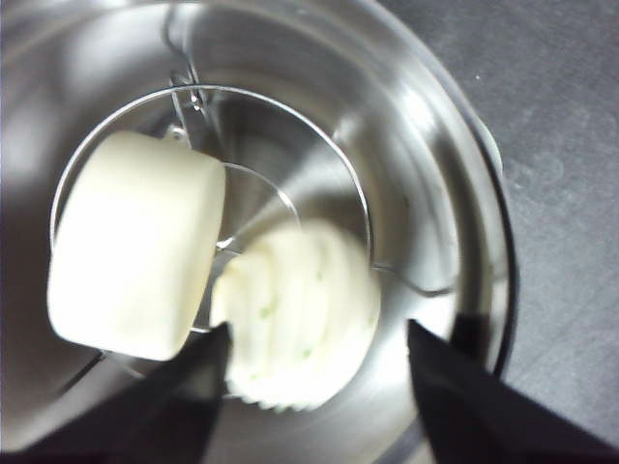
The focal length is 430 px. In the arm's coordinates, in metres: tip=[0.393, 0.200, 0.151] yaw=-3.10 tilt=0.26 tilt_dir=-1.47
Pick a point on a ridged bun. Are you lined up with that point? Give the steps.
Ridged bun: at (301, 314)
Going straight down, the gripper lands at: (320, 335)
Error right in the picture ≈ -0.006 m
Error up in the picture ≈ 0.006 m
Picture right, in the arm's axes = (cos(yaw), sin(yaw)) = (cos(-3.10), sin(-3.10)) = (-0.999, -0.042)
Picture up, in the arm's axes = (-sin(yaw), cos(yaw)) = (0.042, -0.999)
Move = error right × picture right + error up × picture up = -0.006 × (-0.999, -0.042) + 0.006 × (0.042, -0.999) = (0.006, -0.006) m
New position = tip + move = (0.393, 0.200) + (0.006, -0.006) = (0.399, 0.194) m
Distance to move = √(0.006² + (-0.006)²) = 0.008 m
Lined up (within 0.02 m)? 0.008 < 0.02, so yes
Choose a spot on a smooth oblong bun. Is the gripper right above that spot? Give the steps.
Smooth oblong bun: at (130, 256)
Going straight down, the gripper lands at: (320, 335)
Error right in the picture ≈ -0.049 m
Error up in the picture ≈ 0.023 m
Picture right, in the arm's axes = (cos(yaw), sin(yaw)) = (cos(-3.10), sin(-3.10)) = (-0.999, -0.042)
Picture up, in the arm's axes = (-sin(yaw), cos(yaw)) = (0.042, -0.999)
Move = error right × picture right + error up × picture up = -0.049 × (-0.999, -0.042) + 0.023 × (0.042, -0.999) = (0.050, -0.021) m
New position = tip + move = (0.393, 0.200) + (0.050, -0.021) = (0.443, 0.179) m
Distance to move = √(0.050² + (-0.021)²) = 0.054 m
Lined up (within 0.02 m)? 0.054 ≥ 0.02, so no
